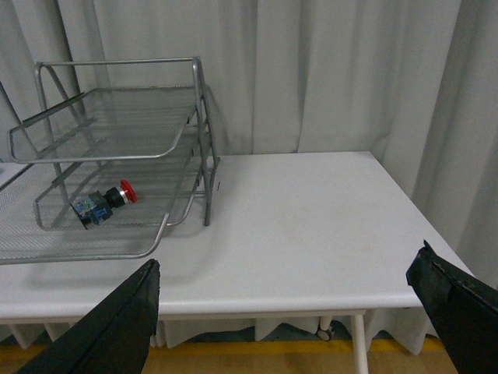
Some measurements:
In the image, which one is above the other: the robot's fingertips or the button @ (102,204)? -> the button @ (102,204)
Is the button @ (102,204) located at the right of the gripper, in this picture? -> nope
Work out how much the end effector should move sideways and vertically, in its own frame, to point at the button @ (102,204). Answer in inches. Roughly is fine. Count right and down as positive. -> [-9, 7]
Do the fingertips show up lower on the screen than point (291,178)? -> yep
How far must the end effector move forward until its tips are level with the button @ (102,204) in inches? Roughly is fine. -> 12
